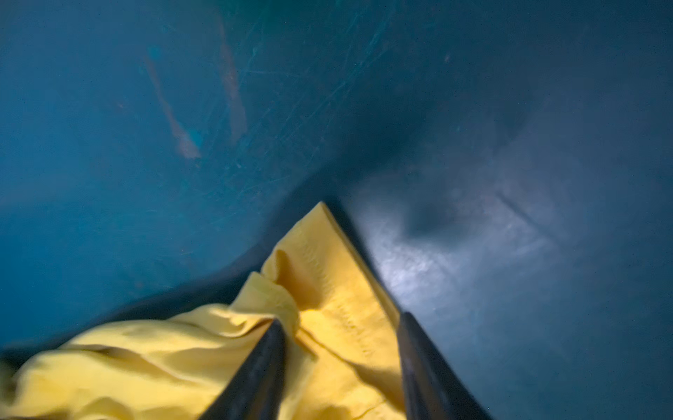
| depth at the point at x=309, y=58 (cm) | 10.5 |
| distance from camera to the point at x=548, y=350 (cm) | 11.4 |
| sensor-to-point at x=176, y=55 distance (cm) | 12.2 |
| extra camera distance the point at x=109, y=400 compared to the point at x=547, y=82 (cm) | 11.4 |
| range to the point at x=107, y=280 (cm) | 20.0 |
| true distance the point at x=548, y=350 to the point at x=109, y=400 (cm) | 32.1 |
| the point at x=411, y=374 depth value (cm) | 7.5 |
